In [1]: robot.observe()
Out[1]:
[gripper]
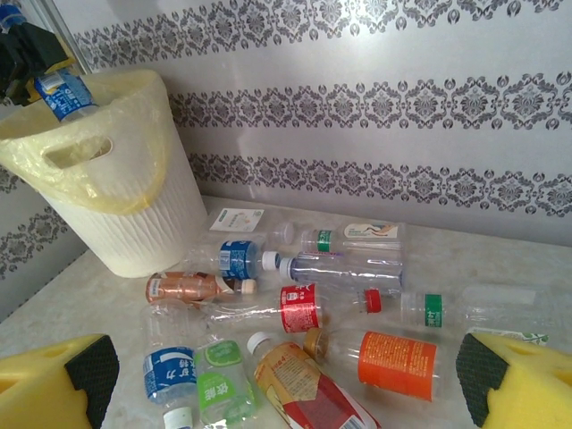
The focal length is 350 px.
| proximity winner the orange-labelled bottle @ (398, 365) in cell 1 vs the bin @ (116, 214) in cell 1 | orange-labelled bottle |
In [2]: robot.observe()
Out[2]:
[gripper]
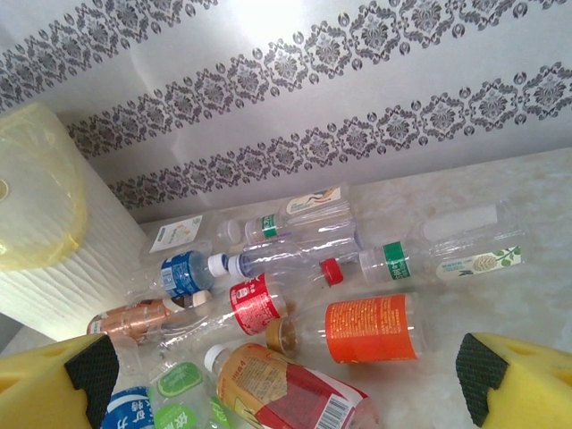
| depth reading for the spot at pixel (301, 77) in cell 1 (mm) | 540 |
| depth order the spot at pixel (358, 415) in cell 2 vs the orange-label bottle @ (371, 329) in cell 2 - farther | orange-label bottle @ (371, 329) in cell 2 |
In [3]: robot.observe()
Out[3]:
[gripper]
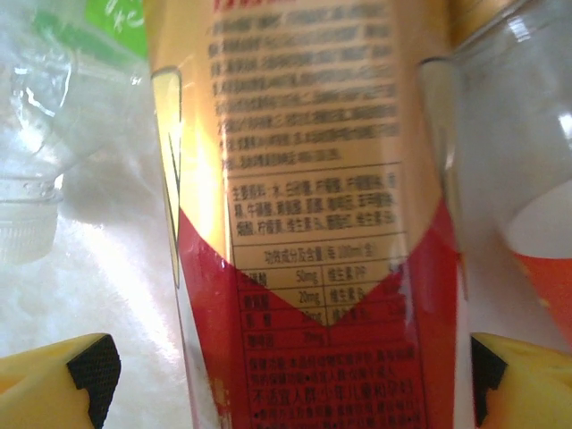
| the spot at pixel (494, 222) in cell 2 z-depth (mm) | 371 |
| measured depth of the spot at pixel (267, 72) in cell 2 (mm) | 482 |
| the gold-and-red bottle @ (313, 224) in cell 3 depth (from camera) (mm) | 60 |
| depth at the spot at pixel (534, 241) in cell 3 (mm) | 124 |
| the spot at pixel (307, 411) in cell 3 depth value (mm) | 64 |
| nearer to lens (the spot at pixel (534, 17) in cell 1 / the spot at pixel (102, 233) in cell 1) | spot at pixel (534, 17) in cell 1 |
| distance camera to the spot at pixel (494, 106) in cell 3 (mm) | 117 |
